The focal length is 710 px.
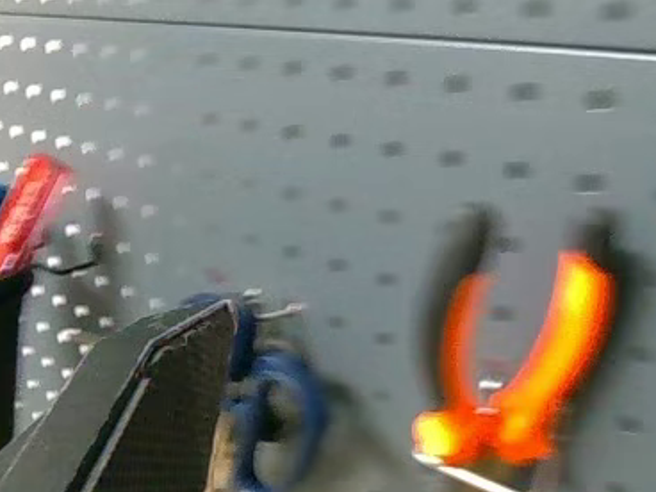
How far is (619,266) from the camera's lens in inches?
8.25

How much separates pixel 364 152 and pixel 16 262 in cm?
20.6

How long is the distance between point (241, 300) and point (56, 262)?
15.4 centimetres

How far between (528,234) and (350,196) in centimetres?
7.5

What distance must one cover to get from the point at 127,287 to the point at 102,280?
0.02 meters

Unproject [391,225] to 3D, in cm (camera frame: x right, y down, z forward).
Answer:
(2.4, -0.8, 26.4)

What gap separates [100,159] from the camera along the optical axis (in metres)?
0.38

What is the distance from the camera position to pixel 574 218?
0.22 m

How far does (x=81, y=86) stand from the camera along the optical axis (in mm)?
377

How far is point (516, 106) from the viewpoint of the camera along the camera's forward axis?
0.22 metres

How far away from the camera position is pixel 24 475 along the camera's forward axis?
6.4cm

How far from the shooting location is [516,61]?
8.66 inches

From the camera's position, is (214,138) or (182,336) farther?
(214,138)

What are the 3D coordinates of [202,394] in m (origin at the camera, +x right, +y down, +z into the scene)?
(-0.016, 0.019, 0.089)

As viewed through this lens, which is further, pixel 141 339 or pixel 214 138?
pixel 214 138

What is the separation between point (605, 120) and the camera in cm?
20.5

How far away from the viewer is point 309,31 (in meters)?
0.27

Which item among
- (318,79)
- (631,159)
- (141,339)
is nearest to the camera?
(141,339)

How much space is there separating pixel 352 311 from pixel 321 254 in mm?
26

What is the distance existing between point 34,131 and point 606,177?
1.077 feet

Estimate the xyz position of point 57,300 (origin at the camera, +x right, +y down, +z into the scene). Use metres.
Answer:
(-0.162, 0.033, 0.440)

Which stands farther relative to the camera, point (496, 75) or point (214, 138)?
point (214, 138)

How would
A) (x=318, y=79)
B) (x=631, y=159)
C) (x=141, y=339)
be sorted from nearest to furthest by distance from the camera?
(x=141, y=339), (x=631, y=159), (x=318, y=79)
